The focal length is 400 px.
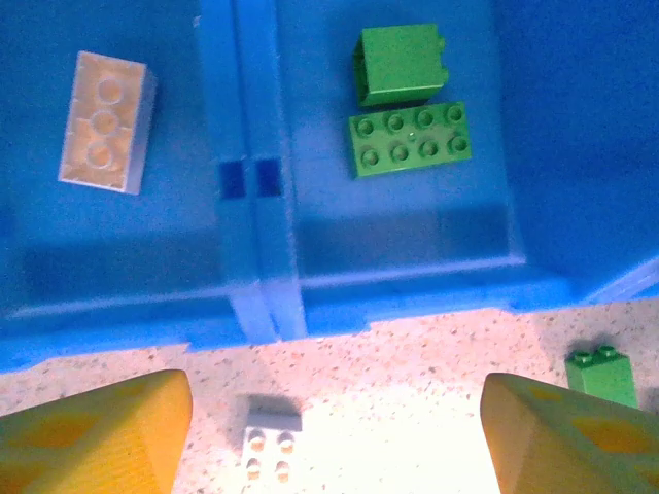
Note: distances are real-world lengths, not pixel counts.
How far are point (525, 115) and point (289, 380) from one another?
0.657ft

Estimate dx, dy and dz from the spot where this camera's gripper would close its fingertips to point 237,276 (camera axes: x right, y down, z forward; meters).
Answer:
(-0.029, -0.025, 0.027)

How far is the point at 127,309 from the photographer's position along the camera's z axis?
0.198m

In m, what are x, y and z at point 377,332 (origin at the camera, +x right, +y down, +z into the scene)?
(0.029, 0.052, 0.240)

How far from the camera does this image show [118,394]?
0.251 feet

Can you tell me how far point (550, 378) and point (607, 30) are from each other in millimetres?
195

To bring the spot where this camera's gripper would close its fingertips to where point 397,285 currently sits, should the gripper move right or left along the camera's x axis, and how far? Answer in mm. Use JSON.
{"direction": "right", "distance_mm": 33}

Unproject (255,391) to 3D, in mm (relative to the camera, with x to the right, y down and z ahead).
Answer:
(-43, 86, 235)

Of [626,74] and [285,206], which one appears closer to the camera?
[285,206]

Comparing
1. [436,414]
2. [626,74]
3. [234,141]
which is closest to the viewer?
[234,141]

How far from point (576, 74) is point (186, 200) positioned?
7.96 inches

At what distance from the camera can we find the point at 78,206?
8.57 inches

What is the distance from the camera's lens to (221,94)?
11.7 cm

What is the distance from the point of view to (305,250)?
0.751 ft

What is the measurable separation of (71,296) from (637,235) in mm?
272

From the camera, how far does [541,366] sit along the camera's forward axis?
250mm

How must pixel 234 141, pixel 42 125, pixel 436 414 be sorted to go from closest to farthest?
pixel 234 141
pixel 42 125
pixel 436 414

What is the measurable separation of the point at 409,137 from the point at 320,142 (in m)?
0.050

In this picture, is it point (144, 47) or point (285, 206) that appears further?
point (144, 47)

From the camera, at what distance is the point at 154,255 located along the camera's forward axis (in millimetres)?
222

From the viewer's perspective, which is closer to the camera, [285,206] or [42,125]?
[285,206]

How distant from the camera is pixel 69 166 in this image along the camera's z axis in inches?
7.69

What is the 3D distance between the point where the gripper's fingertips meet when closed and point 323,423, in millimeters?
164

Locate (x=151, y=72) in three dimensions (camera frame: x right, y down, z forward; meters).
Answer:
(-0.097, -0.095, 0.217)

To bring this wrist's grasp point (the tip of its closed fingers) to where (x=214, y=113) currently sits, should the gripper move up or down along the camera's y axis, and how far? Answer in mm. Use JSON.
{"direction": "up", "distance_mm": 73}

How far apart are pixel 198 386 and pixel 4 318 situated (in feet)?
0.339

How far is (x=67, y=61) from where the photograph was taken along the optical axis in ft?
0.700
